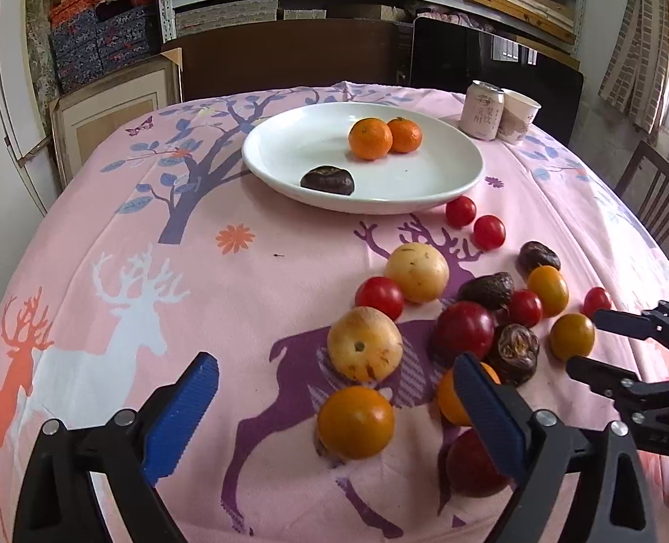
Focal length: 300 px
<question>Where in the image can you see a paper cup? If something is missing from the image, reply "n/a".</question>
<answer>x=518, y=115</answer>
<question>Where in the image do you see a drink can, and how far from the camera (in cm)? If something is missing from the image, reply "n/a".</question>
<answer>x=481, y=111, 37.0 cm</answer>
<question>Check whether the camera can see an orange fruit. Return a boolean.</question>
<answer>True</answer>
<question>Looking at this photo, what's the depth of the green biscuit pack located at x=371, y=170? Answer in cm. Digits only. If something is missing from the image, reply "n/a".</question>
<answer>n/a</answer>
